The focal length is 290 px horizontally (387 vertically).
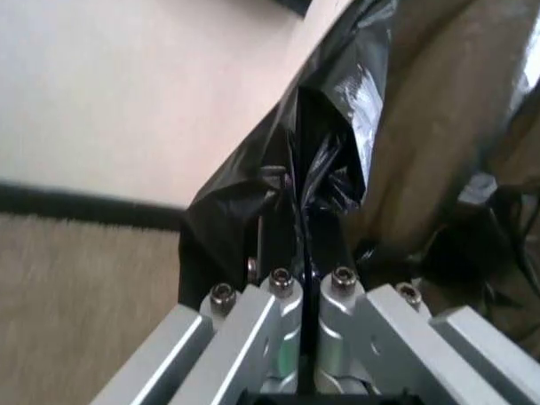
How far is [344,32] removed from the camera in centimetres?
11.9

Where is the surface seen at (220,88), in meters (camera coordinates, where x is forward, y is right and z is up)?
(0.488, -0.083, 0.145)

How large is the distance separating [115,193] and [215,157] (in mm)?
190

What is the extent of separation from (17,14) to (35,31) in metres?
0.019

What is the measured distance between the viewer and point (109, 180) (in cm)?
50.8

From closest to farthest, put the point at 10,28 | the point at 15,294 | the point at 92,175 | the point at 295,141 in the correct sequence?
the point at 295,141, the point at 10,28, the point at 15,294, the point at 92,175

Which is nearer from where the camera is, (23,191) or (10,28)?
(10,28)

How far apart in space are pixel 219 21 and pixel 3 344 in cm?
44.1

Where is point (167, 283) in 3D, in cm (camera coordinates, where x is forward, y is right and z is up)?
(55.2, -19.6, -11.7)

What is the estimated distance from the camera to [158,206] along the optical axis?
0.580 m

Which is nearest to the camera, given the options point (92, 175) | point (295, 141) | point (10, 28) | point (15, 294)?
point (295, 141)

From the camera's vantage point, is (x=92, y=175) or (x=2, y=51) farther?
(x=92, y=175)

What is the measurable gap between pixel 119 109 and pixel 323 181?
16.74 inches

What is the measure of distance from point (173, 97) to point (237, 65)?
0.365ft

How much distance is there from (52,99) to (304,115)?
435 mm

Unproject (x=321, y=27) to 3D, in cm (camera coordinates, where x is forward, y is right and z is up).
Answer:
(49.1, 8.8, 22.4)

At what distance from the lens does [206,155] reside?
21.87 inches

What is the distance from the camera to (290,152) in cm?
12.1

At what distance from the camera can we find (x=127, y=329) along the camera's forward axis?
467 millimetres

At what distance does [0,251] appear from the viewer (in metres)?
0.430

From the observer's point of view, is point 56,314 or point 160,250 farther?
point 160,250

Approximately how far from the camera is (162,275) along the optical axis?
1.822ft

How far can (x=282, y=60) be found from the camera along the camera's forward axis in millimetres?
501
